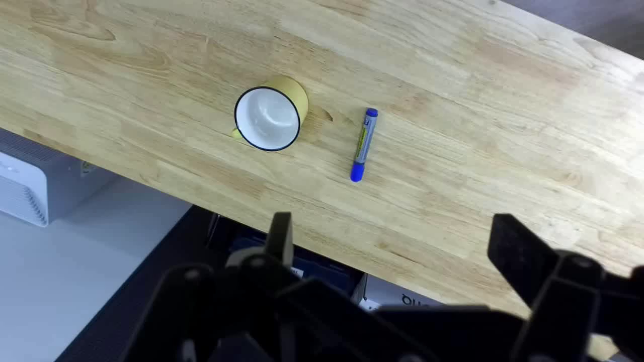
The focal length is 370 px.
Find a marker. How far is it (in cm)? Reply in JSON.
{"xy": [372, 112], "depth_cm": 56.4}
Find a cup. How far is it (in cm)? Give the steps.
Location: (271, 107)
Endpoints: (255, 147), (284, 75)
Size in the image = sqrt((284 - 255)^2 + (147 - 75)^2) = 78 px
Real size: about 11.6 cm
Depth = focal length * real size / size in the image = 370 * 11.6 / 78 = 55.0 cm
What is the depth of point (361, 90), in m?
0.564
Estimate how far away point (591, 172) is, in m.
0.562
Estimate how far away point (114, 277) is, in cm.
116.6
